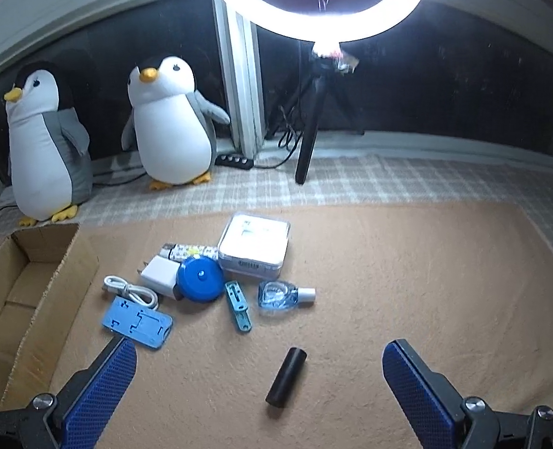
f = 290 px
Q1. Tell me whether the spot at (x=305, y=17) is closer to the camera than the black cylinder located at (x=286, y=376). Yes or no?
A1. No.

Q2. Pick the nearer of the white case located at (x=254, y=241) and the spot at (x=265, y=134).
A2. The white case located at (x=254, y=241).

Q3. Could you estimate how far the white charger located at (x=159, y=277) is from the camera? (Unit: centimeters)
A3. 28.5 cm.

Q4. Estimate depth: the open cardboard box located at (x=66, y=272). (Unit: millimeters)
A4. 254 mm.

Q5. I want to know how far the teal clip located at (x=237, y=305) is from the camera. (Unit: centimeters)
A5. 25.3 cm.

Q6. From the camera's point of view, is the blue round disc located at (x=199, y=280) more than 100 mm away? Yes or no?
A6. Yes.

